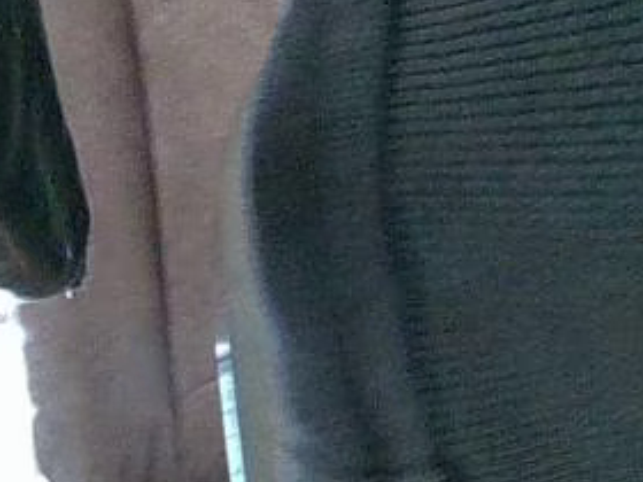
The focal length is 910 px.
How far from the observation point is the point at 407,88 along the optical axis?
0.085m

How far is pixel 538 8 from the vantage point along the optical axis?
0.077 meters

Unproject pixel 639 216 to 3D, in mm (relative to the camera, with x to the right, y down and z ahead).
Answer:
(27, -2, 77)

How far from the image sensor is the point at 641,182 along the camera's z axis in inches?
3.00

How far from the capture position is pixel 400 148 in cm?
8.7

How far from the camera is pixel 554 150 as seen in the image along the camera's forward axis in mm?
80

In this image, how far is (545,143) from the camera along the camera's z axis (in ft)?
0.262

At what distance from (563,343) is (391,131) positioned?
0.025 m

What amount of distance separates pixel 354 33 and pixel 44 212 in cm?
3.5

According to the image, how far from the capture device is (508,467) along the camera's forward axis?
0.299ft

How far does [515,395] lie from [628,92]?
0.031 m

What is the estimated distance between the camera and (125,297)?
0.992 metres

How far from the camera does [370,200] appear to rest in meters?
0.090

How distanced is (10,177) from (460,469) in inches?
2.06

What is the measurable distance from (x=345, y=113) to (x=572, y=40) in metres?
0.022

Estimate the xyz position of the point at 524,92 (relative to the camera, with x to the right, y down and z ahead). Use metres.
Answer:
(0.017, -0.012, 0.080)

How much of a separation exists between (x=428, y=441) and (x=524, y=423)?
0.010 m

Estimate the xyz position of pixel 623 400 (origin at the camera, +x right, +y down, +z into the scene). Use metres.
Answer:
(0.028, 0.015, 0.084)
